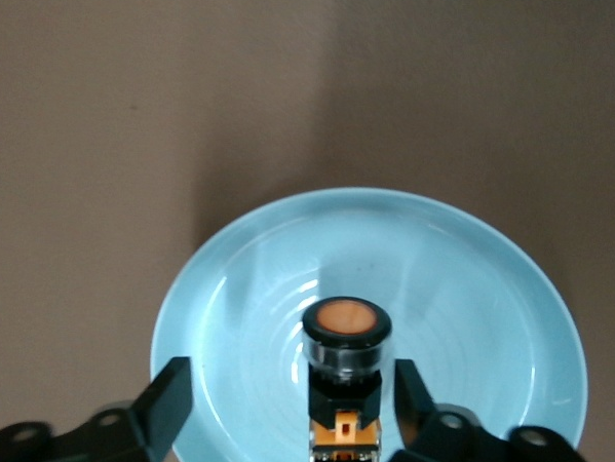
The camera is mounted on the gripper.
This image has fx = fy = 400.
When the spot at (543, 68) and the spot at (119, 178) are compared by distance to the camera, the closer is the spot at (543, 68).
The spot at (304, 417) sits 19.5 centimeters from the camera.
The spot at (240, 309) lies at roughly 18.5 centimeters from the camera.
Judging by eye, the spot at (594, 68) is 14.7 centimeters from the camera.
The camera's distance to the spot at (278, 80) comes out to 16.5 centimeters.
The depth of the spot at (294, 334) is 18.5 centimeters.
